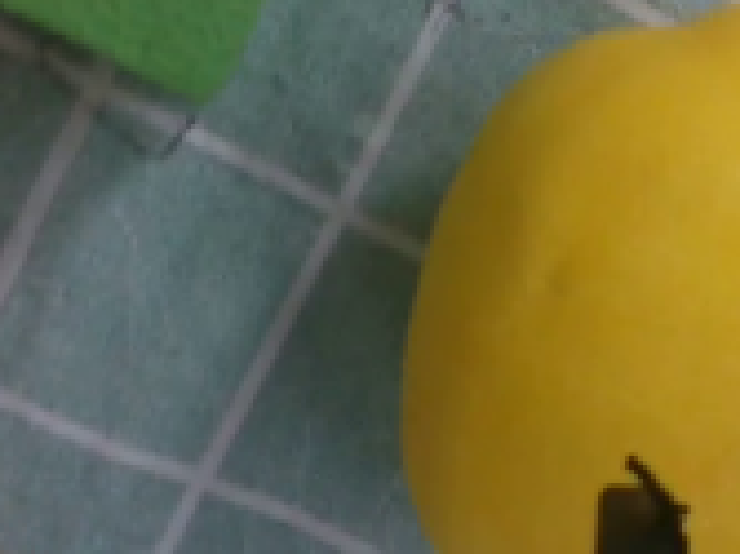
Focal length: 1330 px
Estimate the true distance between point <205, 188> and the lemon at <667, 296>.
8.0 centimetres.
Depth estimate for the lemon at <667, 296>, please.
15.0 centimetres.
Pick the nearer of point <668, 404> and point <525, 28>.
Point <668, 404>.
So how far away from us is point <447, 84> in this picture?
19.8 centimetres.
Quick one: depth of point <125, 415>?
20.7 centimetres.
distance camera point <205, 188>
20.2 centimetres.
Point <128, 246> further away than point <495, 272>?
Yes.
